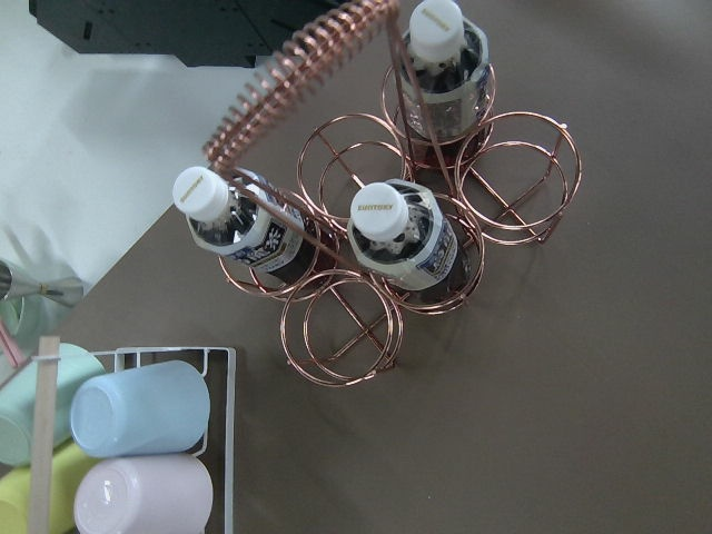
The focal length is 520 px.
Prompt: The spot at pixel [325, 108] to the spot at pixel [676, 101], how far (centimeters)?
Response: Approximately 33.4 cm.

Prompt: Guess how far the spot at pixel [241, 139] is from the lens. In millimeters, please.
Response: It's about 272 mm away.

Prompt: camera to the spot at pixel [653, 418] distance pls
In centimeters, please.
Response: The depth is 43.5 cm.

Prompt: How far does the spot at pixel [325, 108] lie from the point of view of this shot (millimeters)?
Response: 537 mm or so.

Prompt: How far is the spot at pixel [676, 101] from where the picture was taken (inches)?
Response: It's roughly 18.7 in from the lens.

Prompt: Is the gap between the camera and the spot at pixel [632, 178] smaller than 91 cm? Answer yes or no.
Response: Yes.

